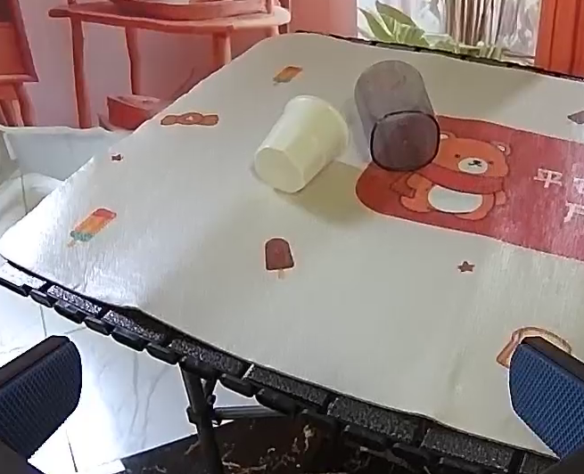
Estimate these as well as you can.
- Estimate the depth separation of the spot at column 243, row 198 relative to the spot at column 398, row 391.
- 6.7 inches.
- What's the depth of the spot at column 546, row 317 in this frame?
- 17.0 inches.
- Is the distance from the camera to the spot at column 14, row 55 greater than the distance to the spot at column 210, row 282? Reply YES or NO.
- YES.
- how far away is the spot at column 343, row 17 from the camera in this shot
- 39.3 inches.
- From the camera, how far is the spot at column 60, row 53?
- 47.2 inches.
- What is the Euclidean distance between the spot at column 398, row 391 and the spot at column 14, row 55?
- 44.7 inches.
